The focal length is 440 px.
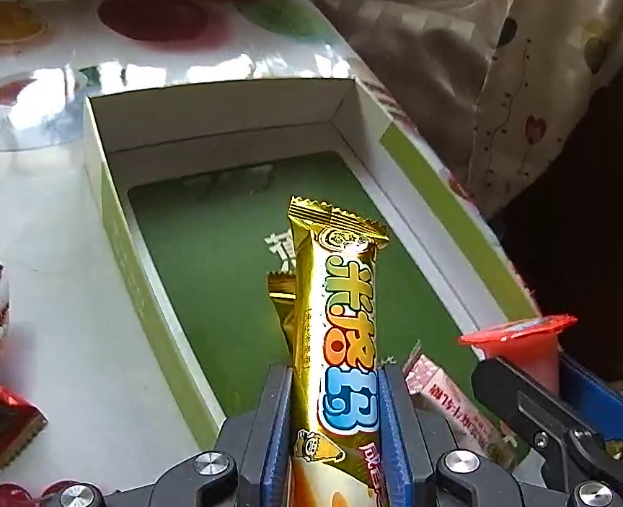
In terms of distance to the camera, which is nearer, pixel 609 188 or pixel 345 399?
pixel 345 399

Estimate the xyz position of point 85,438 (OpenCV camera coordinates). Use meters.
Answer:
(-0.076, 0.060, 0.124)

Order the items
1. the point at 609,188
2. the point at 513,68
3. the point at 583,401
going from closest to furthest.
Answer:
1. the point at 583,401
2. the point at 513,68
3. the point at 609,188

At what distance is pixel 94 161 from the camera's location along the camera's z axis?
0.16 meters

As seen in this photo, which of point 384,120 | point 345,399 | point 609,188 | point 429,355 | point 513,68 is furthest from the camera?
point 609,188

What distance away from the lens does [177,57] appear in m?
0.25

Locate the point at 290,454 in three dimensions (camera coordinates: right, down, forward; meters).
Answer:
(-0.005, 0.048, 0.099)

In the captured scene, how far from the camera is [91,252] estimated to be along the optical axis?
16.2cm

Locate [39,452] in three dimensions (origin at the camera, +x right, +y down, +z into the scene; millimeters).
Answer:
(-90, 64, 115)

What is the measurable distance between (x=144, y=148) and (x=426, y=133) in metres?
0.44

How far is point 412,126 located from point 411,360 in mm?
190

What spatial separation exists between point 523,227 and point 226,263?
806 mm

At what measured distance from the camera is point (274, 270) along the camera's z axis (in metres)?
0.19

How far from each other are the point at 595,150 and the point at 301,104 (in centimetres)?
71.0

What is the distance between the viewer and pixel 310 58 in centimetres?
30.5

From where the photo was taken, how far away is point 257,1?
0.34m

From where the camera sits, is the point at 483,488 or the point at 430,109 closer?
the point at 483,488

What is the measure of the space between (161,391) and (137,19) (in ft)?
0.82

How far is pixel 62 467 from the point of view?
0.12m

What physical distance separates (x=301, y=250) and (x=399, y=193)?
109 millimetres

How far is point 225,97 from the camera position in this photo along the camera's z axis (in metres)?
0.20

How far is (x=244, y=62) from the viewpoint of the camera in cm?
27.3
